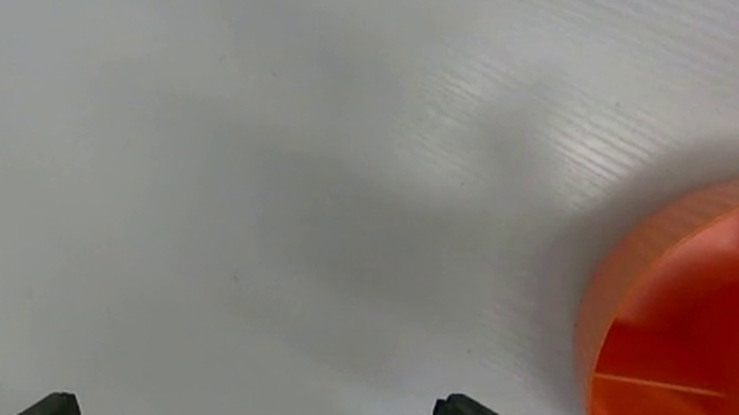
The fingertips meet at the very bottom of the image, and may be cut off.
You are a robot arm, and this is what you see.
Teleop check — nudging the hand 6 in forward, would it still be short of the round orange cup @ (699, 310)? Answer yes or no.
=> No.
